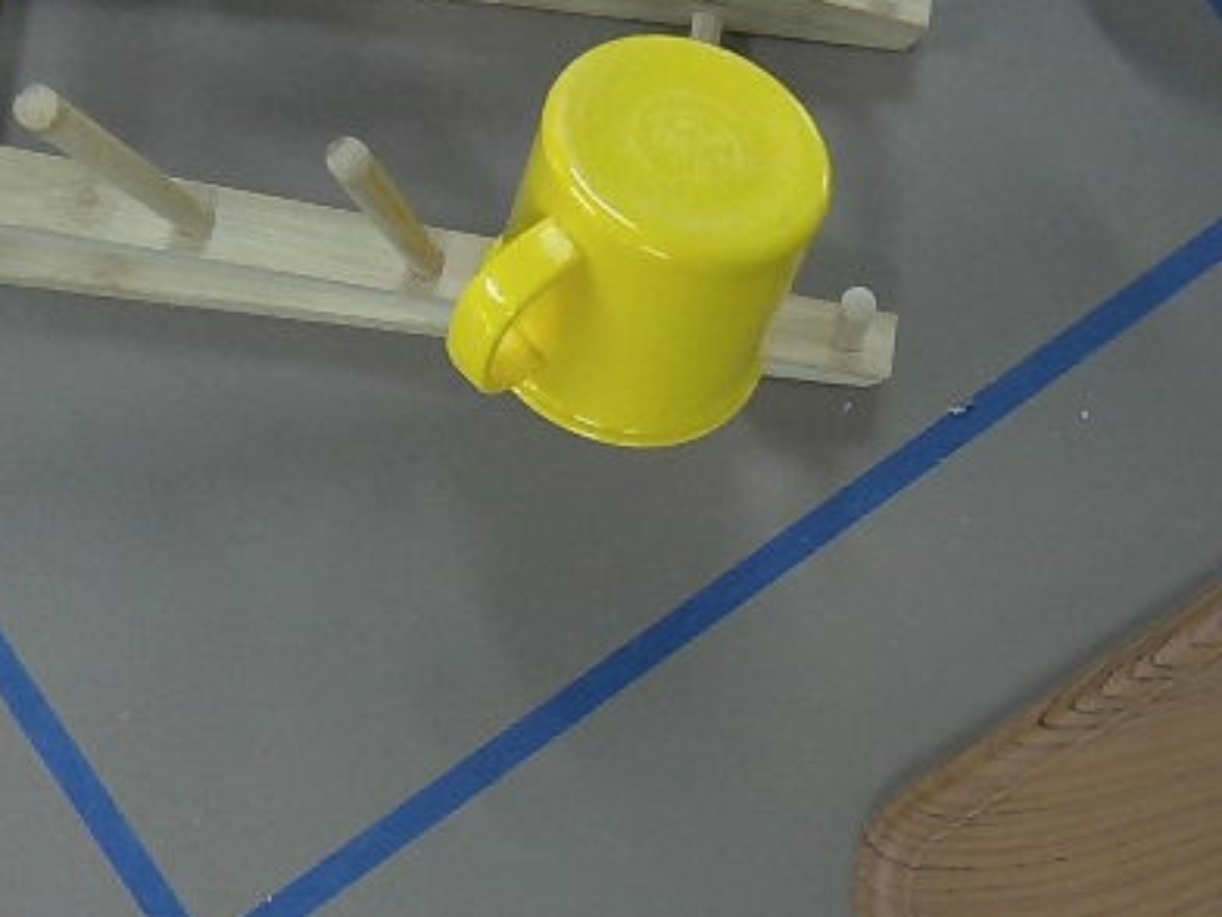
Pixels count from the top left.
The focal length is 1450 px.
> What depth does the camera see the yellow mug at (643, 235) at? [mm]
301 mm
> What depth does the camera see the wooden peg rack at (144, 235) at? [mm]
352 mm
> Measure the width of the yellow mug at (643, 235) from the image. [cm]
6.5 cm
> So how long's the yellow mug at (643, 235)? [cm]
9.5 cm
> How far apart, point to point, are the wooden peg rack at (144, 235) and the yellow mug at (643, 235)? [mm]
133 mm
